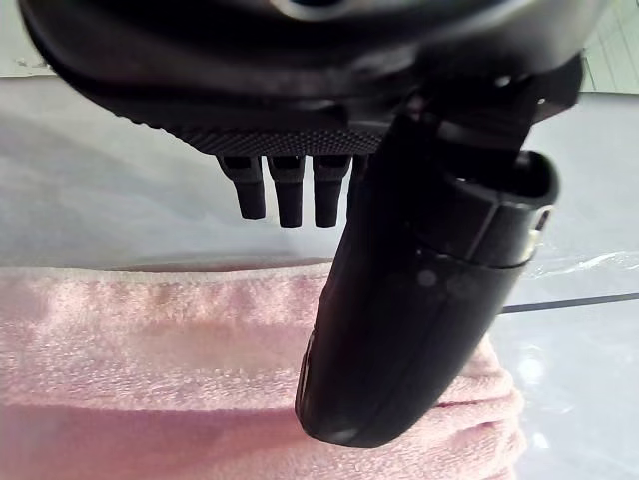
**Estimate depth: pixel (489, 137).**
Close to 1.8 inches.

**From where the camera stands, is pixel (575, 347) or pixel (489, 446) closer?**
Pixel (489, 446), I think.

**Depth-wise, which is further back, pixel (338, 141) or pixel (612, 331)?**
Farther: pixel (612, 331)

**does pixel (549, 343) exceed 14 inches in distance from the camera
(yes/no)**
No

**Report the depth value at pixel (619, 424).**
9.3 inches or so.

